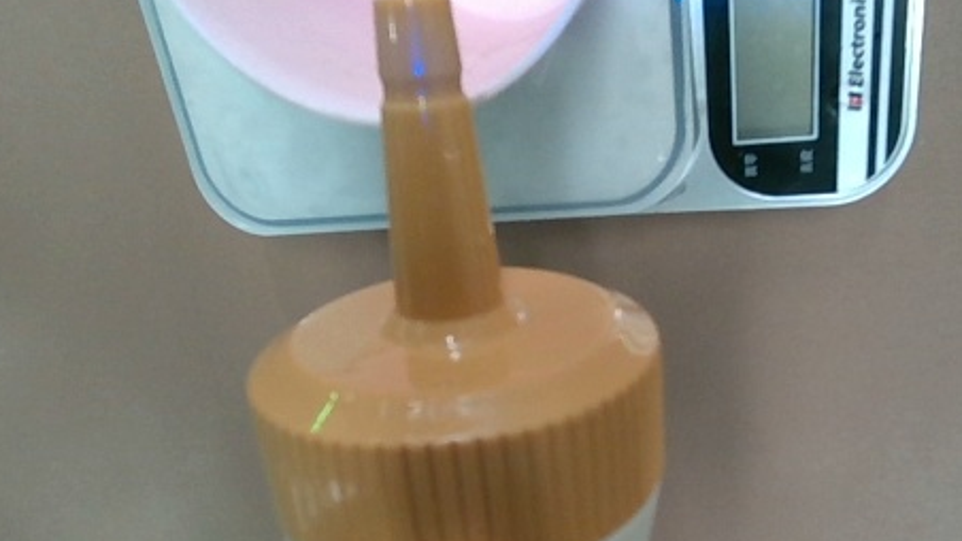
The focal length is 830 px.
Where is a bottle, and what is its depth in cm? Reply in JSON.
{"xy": [458, 414], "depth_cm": 8.9}
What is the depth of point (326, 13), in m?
0.147
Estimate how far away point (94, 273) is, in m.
0.311
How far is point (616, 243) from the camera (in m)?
0.259
